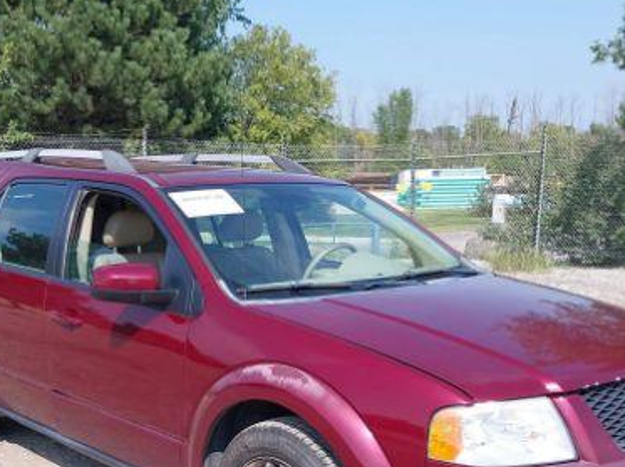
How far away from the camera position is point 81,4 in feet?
58.0

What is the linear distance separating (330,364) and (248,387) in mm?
378

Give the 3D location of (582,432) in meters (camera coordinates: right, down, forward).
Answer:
(0.87, 0.64, 2.87)

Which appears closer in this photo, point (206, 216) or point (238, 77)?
point (206, 216)

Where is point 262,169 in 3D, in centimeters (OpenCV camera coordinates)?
(-28, -35, 483)

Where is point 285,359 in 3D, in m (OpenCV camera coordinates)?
(-0.10, 0.46, 3.22)

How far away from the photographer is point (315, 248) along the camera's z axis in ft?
14.0

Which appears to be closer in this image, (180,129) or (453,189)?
(180,129)

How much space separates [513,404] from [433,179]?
3134 cm

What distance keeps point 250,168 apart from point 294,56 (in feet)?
75.5

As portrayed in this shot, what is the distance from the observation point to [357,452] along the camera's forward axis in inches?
115

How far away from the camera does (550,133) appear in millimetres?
17325

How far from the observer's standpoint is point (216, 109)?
21157 millimetres

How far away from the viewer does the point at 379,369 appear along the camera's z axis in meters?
3.00

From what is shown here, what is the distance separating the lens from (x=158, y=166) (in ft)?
15.5

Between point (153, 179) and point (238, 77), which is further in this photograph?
point (238, 77)

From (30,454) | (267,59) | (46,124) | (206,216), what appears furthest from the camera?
(267,59)

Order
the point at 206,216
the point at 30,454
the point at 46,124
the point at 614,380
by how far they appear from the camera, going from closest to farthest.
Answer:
the point at 614,380 → the point at 206,216 → the point at 30,454 → the point at 46,124

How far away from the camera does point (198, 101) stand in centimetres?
1991

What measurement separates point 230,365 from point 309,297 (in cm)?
48

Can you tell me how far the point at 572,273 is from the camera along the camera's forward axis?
14.3 metres

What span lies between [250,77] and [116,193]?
24127mm

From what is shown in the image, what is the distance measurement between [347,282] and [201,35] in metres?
18.3
